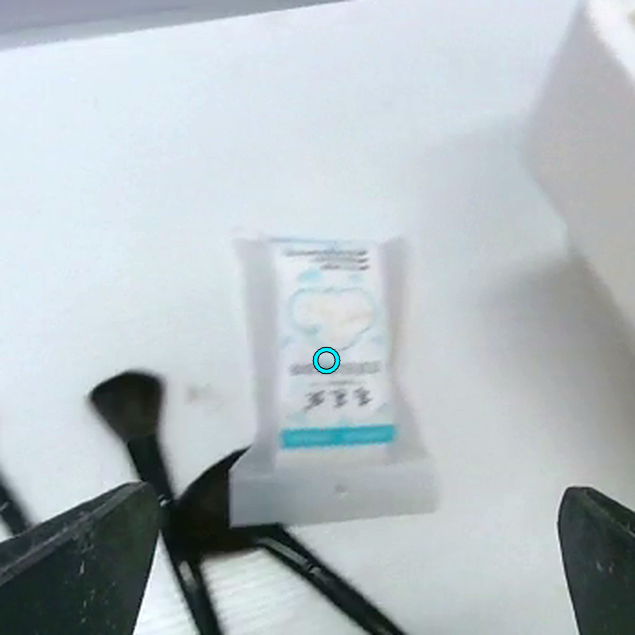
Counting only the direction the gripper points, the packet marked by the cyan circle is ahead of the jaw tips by 7.0 in.
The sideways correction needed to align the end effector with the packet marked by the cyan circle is 1.1 in left.
